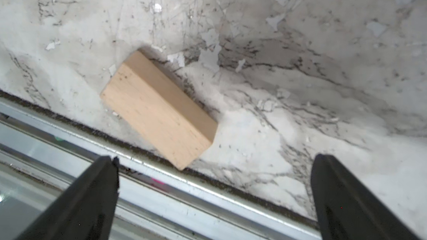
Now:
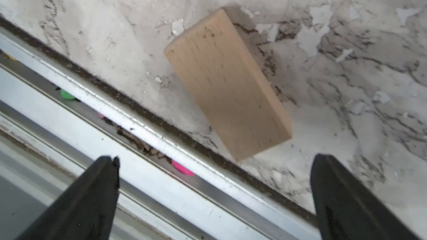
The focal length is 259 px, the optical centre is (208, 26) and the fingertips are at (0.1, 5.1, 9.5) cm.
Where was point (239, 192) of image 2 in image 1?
[202, 192]
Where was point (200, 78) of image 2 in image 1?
[130, 110]
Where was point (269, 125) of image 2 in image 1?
[191, 137]
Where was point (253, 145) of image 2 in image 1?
[186, 155]
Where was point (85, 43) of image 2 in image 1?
[58, 97]
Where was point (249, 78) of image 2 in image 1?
[162, 102]
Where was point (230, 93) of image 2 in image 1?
[153, 117]
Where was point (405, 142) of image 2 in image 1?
[318, 127]
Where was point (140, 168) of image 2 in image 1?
[124, 185]
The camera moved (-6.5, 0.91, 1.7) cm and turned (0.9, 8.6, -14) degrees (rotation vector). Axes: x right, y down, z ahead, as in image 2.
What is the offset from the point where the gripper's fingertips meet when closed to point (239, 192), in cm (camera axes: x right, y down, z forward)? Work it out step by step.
Same point in image 1: (202, 192)
Lens distortion: small
Corrected for the turn = (202, 192) rotated by (-0.9, -8.6, 14) degrees = (120, 191)
Disparity in x = 120 - 239 = -119 px
Pixels from centre = 120 - 208 = -88 px
Depth = (focal length * move right - pixels from centre * move ahead) / disparity = (259 * (-6.5) - (-88) * 1.7) / (-119) = (-1683.5 - (-149.6)) / (-119) = -1533.9 / (-119) = 12.9 cm
Right of the camera: about 1.6 cm
Down from the camera: about 7.7 cm
Offset = (right, down, depth) - fingertips = (1.6, 7.7, 12.9) - (0.1, 5.1, 9.5) = (1.5, 2.6, 3.4) cm
Between the fingers? no
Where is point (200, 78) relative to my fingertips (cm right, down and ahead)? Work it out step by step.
Same point in image 1: (130, 110)
Lens distortion: small
Corrected for the turn = (130, 110) rotated by (-0.9, -8.6, 14) degrees = (65, 92)
Disparity in x = 65 - 200 = -135 px
Pixels from centre = 65 - 208 = -143 px
Depth = (focal length * move right - pixels from centre * move ahead) / disparity = (259 * (-6.5) - (-143) * 1.7) / (-135) = (-1683.5 - (-243.1)) / (-135) = -1440.4 / (-135) = 10.7 cm
Right of the camera: about -0.3 cm
Down from the camera: about 2.0 cm
Offset = (right, down, depth) - fingertips = (-0.3, 2.0, 10.7) - (0.1, 5.1, 9.5) = (-0.4, -3.1, 1.2) cm
Between the fingers? no
